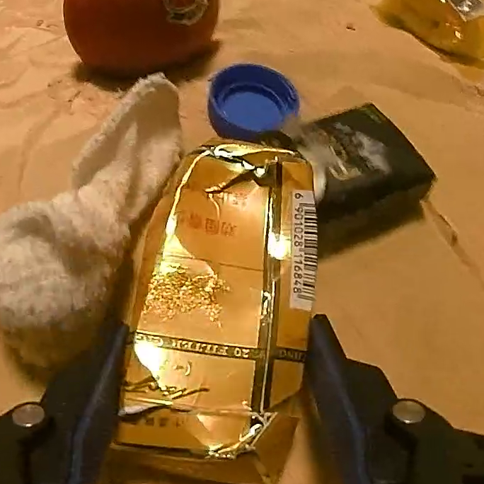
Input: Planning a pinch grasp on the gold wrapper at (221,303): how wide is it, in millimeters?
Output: roughly 46 millimeters
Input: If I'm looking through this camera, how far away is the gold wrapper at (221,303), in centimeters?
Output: roughly 10.8 centimeters
